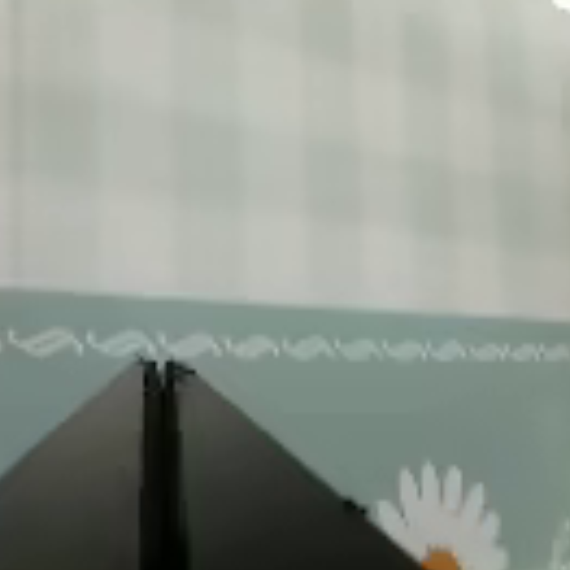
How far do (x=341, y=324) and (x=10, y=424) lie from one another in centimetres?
17.8

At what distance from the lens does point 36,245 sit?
0.374 m

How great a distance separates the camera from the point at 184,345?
0.418m

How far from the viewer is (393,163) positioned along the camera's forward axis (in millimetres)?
525

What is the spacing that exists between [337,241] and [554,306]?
181 mm

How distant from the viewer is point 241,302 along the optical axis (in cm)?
44.3

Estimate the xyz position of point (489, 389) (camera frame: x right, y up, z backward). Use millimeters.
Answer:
(106, -54, -561)

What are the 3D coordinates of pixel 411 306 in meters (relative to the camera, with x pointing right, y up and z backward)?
(0.061, -0.010, -0.522)

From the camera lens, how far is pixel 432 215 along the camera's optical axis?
21.36 inches

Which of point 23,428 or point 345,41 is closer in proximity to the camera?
point 23,428

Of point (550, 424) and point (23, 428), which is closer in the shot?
point (23, 428)

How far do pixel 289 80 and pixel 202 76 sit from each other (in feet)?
0.174

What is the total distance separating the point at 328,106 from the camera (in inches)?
19.51

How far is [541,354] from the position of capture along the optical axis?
1.962 ft

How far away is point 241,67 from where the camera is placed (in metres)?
0.457

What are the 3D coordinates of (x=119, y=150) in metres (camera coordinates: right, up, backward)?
(-0.065, 0.053, -0.405)

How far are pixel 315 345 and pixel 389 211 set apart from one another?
0.087m

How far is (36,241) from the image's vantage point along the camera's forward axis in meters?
0.374

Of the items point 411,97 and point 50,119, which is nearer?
point 50,119

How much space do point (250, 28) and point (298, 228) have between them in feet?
0.302

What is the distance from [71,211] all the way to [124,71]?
64mm
